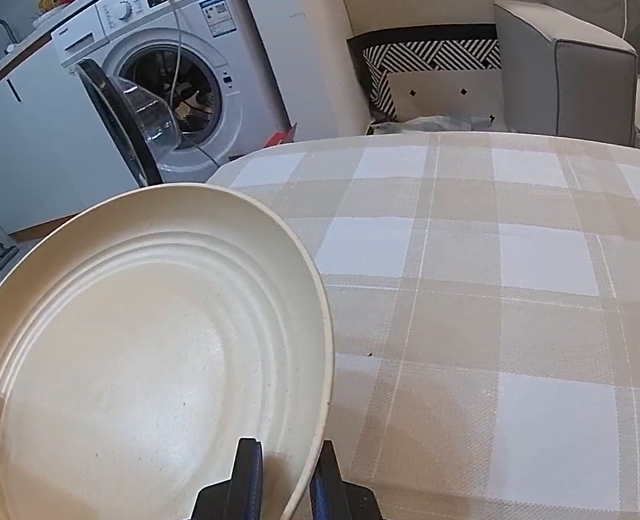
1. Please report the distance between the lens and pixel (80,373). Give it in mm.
I'd say 162 mm.
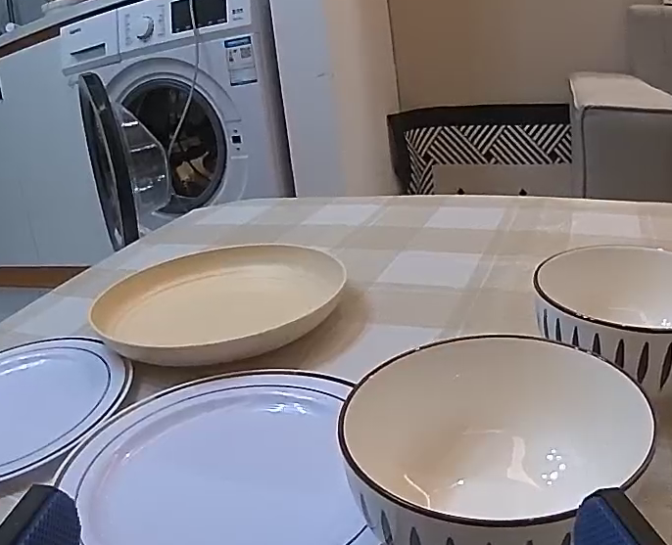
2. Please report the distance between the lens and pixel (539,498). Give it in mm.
I'd say 221 mm.
